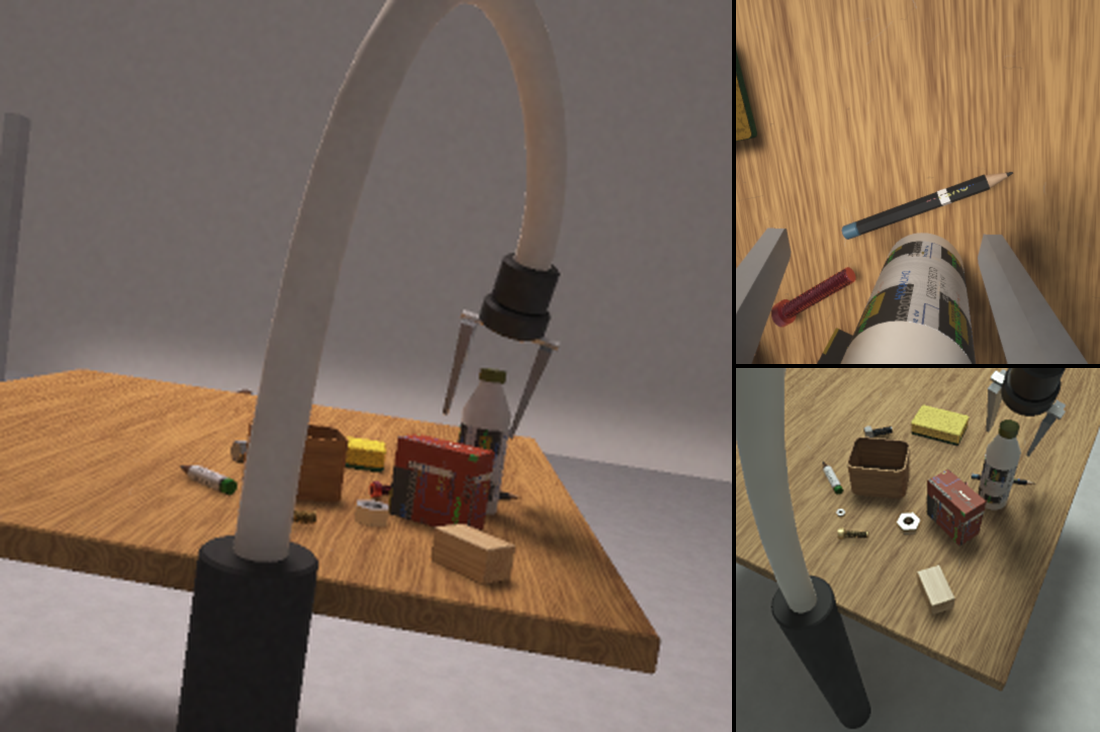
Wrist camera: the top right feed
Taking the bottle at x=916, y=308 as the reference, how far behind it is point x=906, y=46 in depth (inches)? 2.4
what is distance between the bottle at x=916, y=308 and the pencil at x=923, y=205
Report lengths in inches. 3.1
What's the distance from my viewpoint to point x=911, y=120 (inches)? 7.5
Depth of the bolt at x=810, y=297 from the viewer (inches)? 8.1
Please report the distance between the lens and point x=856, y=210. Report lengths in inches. 8.1
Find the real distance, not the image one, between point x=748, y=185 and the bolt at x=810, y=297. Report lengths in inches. 3.8
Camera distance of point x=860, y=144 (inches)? 7.7
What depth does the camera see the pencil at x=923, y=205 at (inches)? 7.5
